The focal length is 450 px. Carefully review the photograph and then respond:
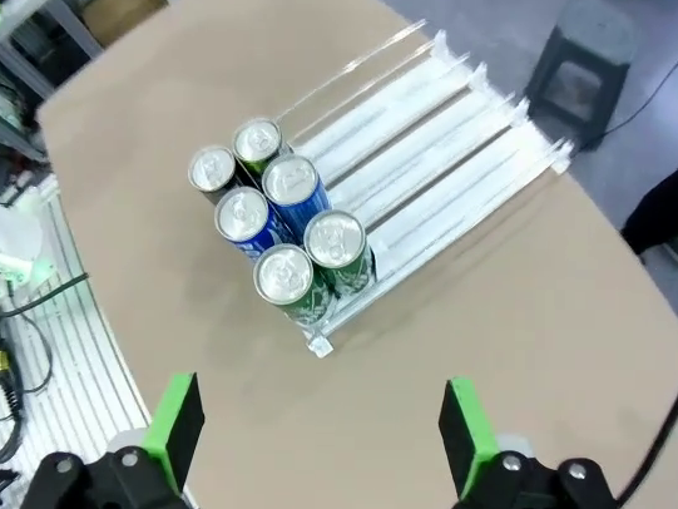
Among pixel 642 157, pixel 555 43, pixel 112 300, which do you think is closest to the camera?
pixel 112 300

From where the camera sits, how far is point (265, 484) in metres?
0.459

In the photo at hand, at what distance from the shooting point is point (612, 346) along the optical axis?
1.442 feet

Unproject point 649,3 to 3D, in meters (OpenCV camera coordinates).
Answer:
(1.556, -1.238, 1.595)

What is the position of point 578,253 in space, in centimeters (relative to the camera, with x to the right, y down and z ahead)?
(28.0, -0.2, 47.6)

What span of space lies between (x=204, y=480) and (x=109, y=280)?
11.78 inches

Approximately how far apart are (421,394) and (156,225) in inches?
15.99

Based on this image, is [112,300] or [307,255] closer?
[307,255]

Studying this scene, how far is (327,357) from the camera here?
491 mm

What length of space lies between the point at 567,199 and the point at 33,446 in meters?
0.957

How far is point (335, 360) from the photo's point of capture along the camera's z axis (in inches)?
19.25

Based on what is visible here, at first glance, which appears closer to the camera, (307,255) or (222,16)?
(307,255)

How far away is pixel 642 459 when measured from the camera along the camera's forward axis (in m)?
0.394

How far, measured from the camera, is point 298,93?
0.603m

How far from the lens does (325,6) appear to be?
0.650 metres

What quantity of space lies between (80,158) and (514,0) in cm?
185.9

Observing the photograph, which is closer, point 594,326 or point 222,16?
point 594,326

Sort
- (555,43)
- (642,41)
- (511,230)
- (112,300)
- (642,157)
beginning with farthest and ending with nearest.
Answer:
(642,41) > (642,157) > (555,43) > (112,300) > (511,230)

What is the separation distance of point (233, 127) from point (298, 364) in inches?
13.29

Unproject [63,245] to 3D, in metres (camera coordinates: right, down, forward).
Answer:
(-0.537, -0.020, 0.767)

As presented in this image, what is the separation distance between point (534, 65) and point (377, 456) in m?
1.654

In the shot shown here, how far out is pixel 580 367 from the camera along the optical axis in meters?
0.440

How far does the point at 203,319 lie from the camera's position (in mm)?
529
